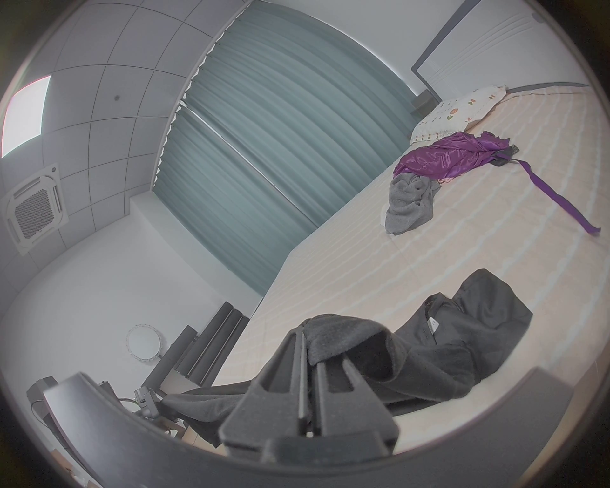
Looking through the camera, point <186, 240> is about 2.305 meters away.
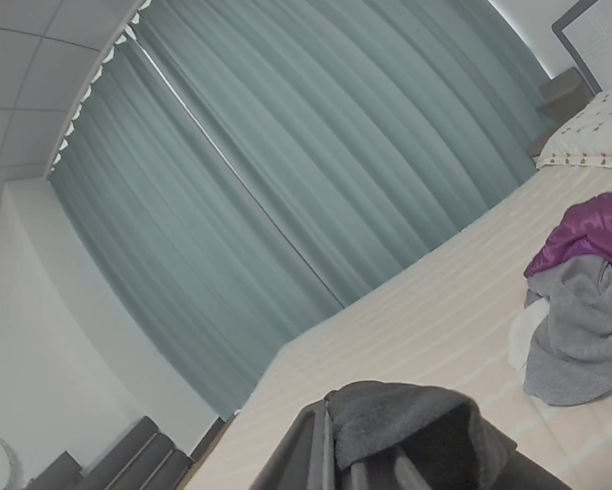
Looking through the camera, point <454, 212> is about 1.375 meters away.
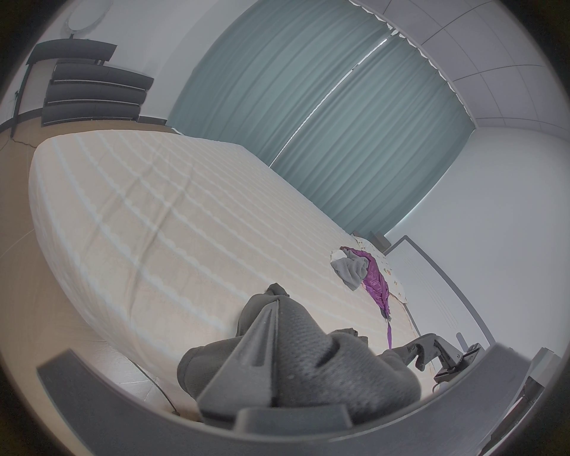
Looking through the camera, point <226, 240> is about 0.364 meters away.
